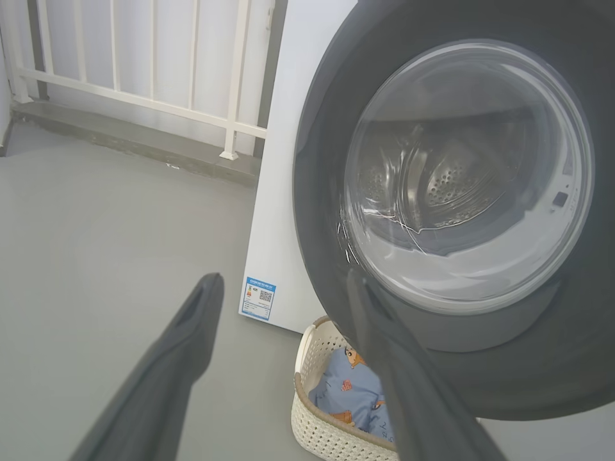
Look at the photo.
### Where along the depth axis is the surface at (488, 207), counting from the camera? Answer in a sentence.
The camera sees the surface at (488, 207) at a depth of 0.55 metres.

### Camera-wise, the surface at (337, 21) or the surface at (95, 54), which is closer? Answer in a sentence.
Between the surface at (337, 21) and the surface at (95, 54), the one closer to the camera is the surface at (337, 21).

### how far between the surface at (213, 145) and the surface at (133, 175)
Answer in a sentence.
The distance of the surface at (213, 145) from the surface at (133, 175) is about 0.37 metres.

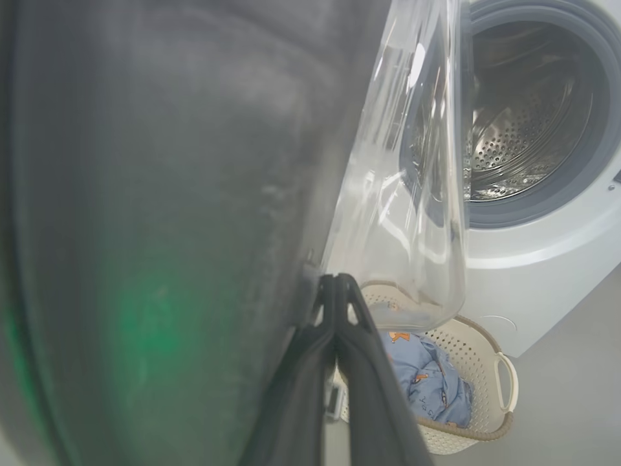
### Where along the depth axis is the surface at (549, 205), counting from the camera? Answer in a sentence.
The camera sees the surface at (549, 205) at a depth of 0.49 metres.

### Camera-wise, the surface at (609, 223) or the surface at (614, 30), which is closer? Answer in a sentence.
Between the surface at (609, 223) and the surface at (614, 30), the one closer to the camera is the surface at (614, 30).

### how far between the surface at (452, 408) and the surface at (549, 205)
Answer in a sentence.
The distance of the surface at (452, 408) from the surface at (549, 205) is about 0.37 metres.

